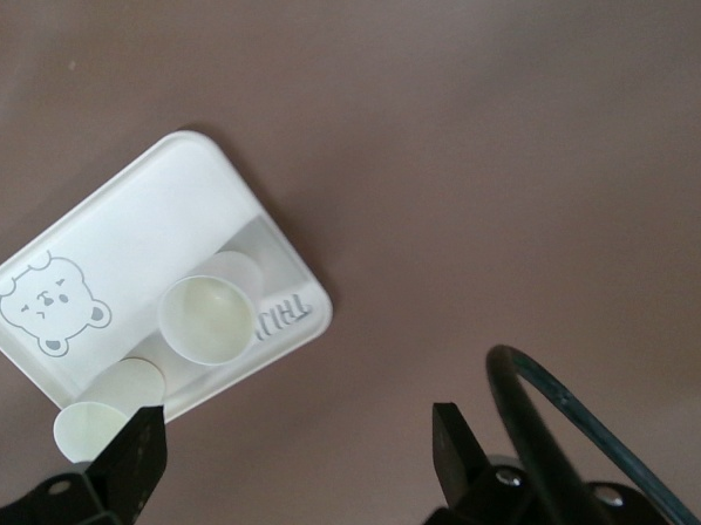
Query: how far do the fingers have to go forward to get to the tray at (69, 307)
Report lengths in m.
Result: 0.269 m.
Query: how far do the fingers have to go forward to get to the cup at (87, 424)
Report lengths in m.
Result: 0.215 m.
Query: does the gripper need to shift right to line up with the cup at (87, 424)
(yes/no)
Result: No.
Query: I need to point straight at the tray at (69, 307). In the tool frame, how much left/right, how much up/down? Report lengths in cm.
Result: Left by 23.5 cm, down by 3.1 cm.
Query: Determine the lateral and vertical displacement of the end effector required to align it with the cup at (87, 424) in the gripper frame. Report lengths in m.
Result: Left by 0.196 m, down by 0.121 m.
